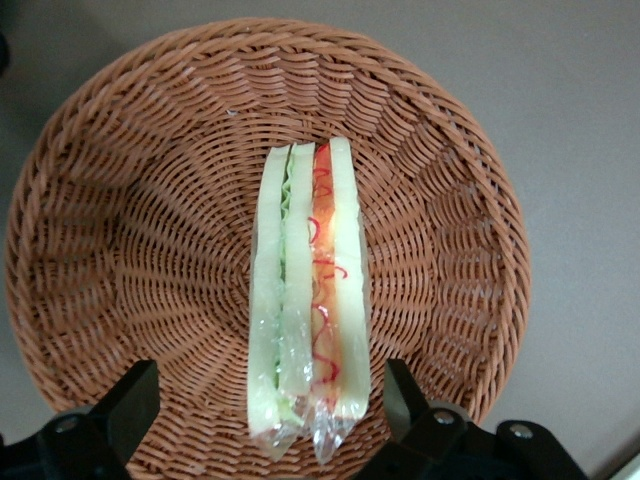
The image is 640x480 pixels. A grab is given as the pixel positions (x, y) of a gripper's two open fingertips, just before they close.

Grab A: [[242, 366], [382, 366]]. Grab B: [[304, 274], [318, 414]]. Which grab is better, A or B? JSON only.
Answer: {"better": "A", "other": "finger_hits_object"}

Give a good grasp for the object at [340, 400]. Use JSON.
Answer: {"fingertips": [[212, 309], [402, 355]]}

